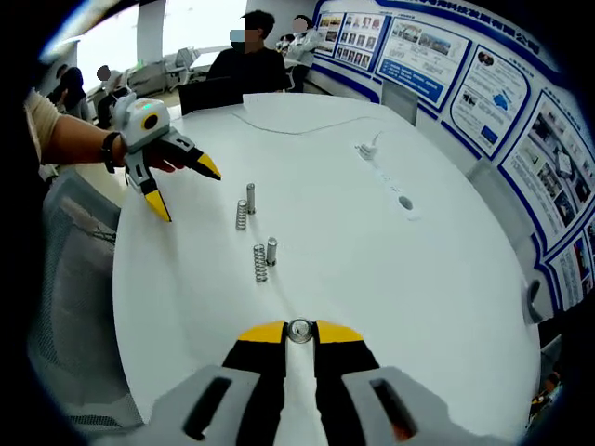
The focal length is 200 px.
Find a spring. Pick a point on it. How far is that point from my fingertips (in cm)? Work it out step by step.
Where the fingertips would meet: at (306, 318), depth: about 12.5 cm
Spring: at (258, 248), depth: about 27.2 cm
Ahead = object depth - fingertip depth = 27.2 - 12.5 = 14.7 cm
Right of the fingertips: about -6.4 cm
Down from the fingertips: about -3.4 cm
Straight-line distance = sqrt(ahead^2 + right^2 + down^2) = sqrt(14.7^2 + (-6.4)^2 + (-3.4)^2) = 16.4 cm
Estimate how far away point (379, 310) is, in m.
0.252
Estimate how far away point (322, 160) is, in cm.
42.9
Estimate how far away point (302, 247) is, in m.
0.290
